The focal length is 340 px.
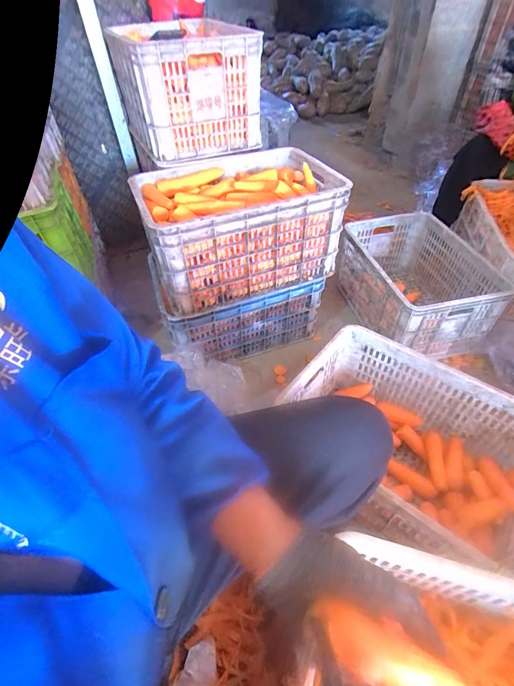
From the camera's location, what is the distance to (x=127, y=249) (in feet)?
5.552

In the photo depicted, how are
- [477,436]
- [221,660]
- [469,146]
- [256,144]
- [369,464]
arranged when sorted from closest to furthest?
[369,464], [221,660], [477,436], [256,144], [469,146]

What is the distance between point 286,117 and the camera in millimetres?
2119

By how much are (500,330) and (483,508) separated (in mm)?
630

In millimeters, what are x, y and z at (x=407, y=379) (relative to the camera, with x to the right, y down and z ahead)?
(395, 96, 884)

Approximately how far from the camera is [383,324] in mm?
1140

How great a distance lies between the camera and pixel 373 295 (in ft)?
3.891

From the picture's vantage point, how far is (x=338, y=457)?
434 millimetres

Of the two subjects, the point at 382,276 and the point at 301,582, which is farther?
the point at 382,276

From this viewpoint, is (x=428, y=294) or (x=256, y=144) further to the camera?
(x=428, y=294)

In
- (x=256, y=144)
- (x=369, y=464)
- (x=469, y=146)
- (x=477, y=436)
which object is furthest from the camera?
(x=469, y=146)

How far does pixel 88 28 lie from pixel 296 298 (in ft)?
3.887

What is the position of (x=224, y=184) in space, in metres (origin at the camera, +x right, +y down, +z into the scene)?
(-0.094, -0.455, 0.962)

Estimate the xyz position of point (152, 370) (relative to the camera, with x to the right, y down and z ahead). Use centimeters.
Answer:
(-12.0, 3.2, 38.5)

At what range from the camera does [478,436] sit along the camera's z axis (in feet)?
2.745

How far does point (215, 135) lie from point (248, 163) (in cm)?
12.9

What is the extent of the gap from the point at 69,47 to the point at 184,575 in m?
1.864

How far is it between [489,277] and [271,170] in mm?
794

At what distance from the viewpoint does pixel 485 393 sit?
0.743 meters

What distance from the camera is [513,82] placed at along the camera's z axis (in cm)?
123.8

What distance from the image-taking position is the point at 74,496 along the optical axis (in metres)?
0.194

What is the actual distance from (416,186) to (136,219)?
158.8 centimetres

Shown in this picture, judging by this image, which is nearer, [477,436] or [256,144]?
[477,436]
